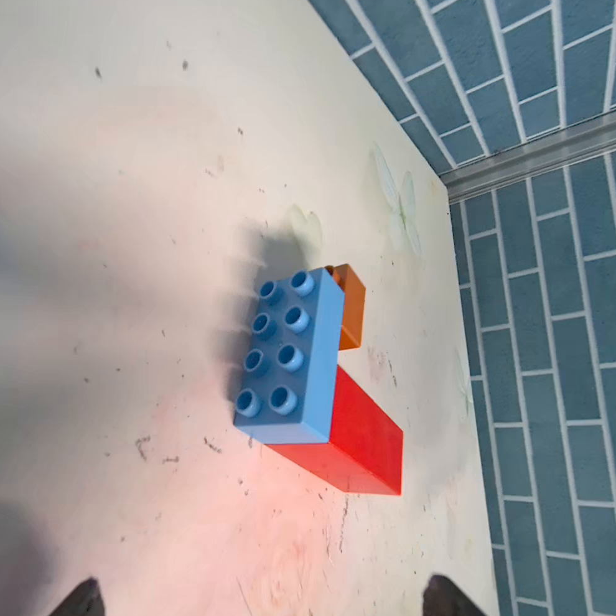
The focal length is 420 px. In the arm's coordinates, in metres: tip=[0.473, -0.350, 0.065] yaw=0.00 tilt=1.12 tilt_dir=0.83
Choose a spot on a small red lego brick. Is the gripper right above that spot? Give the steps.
Small red lego brick: at (358, 461)
Going straight down, the gripper lands at: (141, 560)
Gap right in the picture ≈ 0.079 m
Gap up in the picture ≈ 0.026 m
Picture right, in the arm's axes = (cos(yaw), sin(yaw)) = (cos(0.00), sin(0.00)) = (1.000, 0.000)
Picture up, in the arm's axes = (-sin(yaw), cos(yaw)) = (0.000, 1.000)
Move = gap right × picture right + gap up × picture up = 0.079 × (1.000, 0.000) + 0.026 × (0.000, 1.000) = (0.079, 0.026) m
Goal = tip + move = (0.473, -0.350) + (0.079, 0.026) = (0.552, -0.324) m
Length of the move = √(0.079² + 0.026²) = 0.083 m
Lined up (within 0.02 m)? 0.083 ≥ 0.02, so no
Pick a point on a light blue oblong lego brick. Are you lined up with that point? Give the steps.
Light blue oblong lego brick: at (303, 427)
Going straight down, the gripper lands at: (141, 560)
Gap right in the picture ≈ 0.040 m
Gap up in the picture ≈ 0.036 m
Picture right, in the arm's axes = (cos(yaw), sin(yaw)) = (cos(0.00), sin(0.00)) = (1.000, 0.000)
Picture up, in the arm's axes = (-sin(yaw), cos(yaw)) = (0.000, 1.000)
Move = gap right × picture right + gap up × picture up = 0.040 × (1.000, 0.000) + 0.036 × (0.000, 1.000) = (0.040, 0.036) m
Goal = tip + move = (0.473, -0.350) + (0.040, 0.036) = (0.513, -0.314) m
Length of the move = √(0.040² + 0.036²) = 0.054 m
Lined up (within 0.02 m)? 0.054 ≥ 0.02, so no
